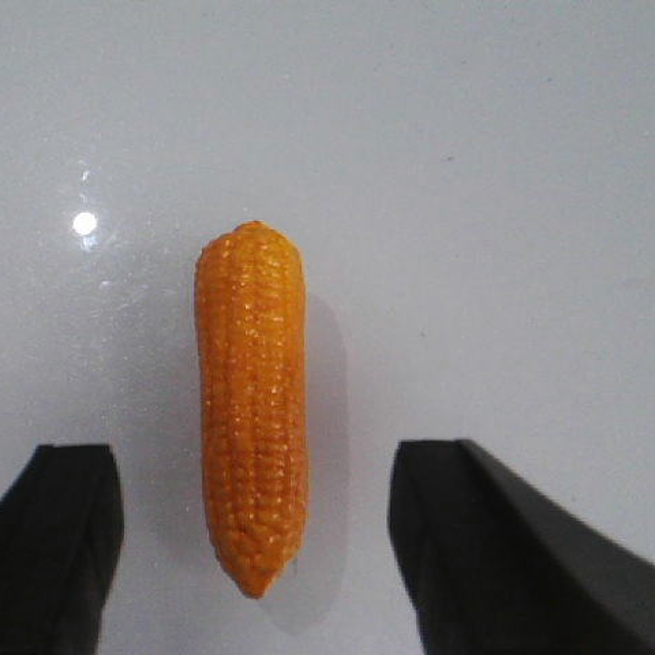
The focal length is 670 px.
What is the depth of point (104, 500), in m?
0.10
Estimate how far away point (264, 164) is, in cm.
31.8
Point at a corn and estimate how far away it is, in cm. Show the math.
Location: (250, 294)
Edge pixels: (249, 223), (255, 597)
Size in pixels = sqrt((255 - 249)**2 + (597 - 223)**2) = 374 px
Real size ~ 13.9 cm
Depth = focal length * real size / size in pixels = 670 * 13.9 / 374 = 24.9 cm
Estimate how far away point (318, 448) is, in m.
0.28
